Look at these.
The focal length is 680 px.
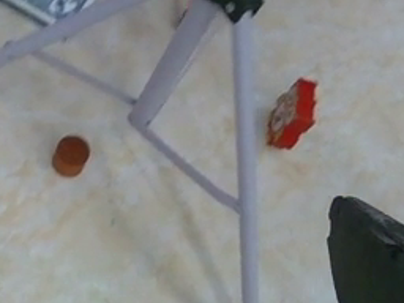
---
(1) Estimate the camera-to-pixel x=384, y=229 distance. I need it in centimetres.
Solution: around 12.4 centimetres
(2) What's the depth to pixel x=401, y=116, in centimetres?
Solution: around 78.2 centimetres
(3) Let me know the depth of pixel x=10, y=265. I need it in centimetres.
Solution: around 55.5 centimetres
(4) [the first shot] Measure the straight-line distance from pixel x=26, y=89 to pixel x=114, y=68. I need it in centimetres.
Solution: around 9.3 centimetres
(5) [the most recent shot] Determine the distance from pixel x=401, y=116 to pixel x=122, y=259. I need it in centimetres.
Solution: around 37.1 centimetres
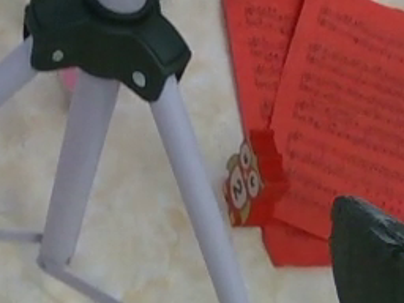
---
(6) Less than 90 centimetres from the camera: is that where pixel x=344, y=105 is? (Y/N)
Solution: Y
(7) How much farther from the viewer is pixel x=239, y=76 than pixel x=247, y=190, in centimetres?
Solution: around 11.7 centimetres
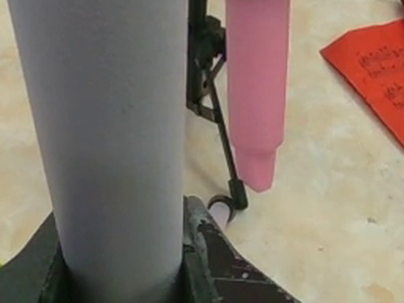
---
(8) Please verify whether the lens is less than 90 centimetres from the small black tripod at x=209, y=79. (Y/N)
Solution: Y
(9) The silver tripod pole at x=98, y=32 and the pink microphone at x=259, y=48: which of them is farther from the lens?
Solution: the pink microphone
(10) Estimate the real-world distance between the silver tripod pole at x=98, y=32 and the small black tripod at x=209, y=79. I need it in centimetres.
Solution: around 41.4 centimetres
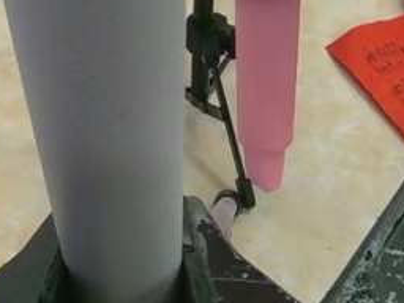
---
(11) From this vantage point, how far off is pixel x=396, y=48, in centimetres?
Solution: around 58.9 centimetres
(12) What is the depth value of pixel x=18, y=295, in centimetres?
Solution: around 8.9 centimetres
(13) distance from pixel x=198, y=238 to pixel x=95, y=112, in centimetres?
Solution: around 5.0 centimetres
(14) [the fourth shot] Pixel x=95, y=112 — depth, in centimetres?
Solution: around 7.3 centimetres
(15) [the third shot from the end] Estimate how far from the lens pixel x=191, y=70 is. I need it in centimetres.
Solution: around 59.6 centimetres
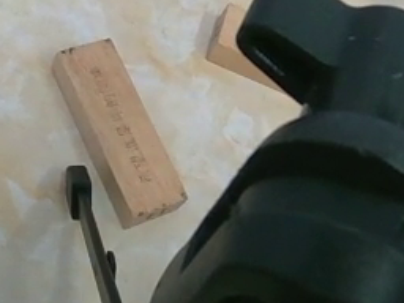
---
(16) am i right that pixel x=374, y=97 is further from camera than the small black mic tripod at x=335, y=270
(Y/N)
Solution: Y
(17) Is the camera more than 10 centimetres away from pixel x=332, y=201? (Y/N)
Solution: N
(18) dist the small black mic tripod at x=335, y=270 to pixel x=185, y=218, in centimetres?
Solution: around 20.0 centimetres
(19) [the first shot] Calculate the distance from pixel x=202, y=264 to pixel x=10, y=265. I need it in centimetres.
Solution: around 17.1 centimetres
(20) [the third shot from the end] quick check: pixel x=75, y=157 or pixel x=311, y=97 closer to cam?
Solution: pixel x=75, y=157
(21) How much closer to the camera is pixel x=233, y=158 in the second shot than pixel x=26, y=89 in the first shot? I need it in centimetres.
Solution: 11.8 centimetres
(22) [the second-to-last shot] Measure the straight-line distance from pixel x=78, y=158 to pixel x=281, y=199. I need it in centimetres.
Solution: around 42.2 centimetres
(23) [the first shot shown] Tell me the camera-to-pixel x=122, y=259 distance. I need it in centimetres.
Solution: around 59.3 centimetres
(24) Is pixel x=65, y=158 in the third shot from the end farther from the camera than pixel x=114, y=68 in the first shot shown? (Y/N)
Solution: N
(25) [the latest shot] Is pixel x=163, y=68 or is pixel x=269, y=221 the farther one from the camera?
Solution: pixel x=163, y=68
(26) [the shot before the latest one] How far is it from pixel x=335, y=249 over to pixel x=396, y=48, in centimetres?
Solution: around 20.8 centimetres
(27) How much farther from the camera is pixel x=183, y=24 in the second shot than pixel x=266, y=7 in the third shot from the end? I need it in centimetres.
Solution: 28.8 centimetres
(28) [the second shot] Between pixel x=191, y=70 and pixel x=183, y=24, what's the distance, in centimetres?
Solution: around 5.6 centimetres
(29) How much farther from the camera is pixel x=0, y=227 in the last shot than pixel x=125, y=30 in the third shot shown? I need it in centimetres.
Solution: 17.9 centimetres
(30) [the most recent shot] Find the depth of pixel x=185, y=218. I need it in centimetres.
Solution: around 27.4 centimetres
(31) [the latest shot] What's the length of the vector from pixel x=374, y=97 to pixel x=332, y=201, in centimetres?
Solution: around 2.3 centimetres
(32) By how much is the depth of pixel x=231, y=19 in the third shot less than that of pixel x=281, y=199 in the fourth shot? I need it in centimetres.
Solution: 14.3 centimetres
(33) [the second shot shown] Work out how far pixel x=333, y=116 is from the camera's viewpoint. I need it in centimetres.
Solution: around 60.9 centimetres
